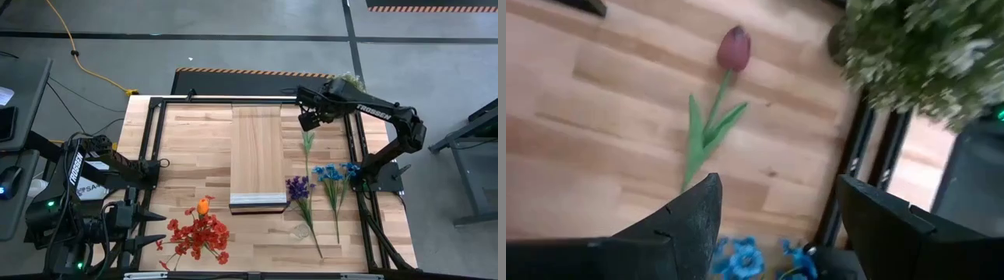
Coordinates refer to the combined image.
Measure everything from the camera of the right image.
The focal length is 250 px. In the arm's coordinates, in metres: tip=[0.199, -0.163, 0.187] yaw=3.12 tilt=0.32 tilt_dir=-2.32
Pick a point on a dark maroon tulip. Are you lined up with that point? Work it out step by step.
Dark maroon tulip: pixel (734, 49)
Where the gripper would land: (732, 134)
Error right in the image ≈ 0.000 m
Error up in the image ≈ 0.095 m
Image right, in the arm's axes = (cos(yaw), sin(yaw)) = (cos(3.12), sin(3.12)) = (-1.000, 0.022)
Image up, in the arm's axes = (-sin(yaw), cos(yaw)) = (-0.022, -1.000)
Move = error right × image right + error up × image up = 0.000 × (-1.000, 0.022) + 0.095 × (-0.022, -1.000) = (-0.002, -0.095) m
Goal = tip + move = (0.199, -0.163) + (-0.002, -0.095) = (0.197, -0.258) m
Distance to move = √((-0.002)² + (-0.095)²) = 0.095 m
Lined up (within 0.02 m)? 0.095 ≥ 0.02, so no
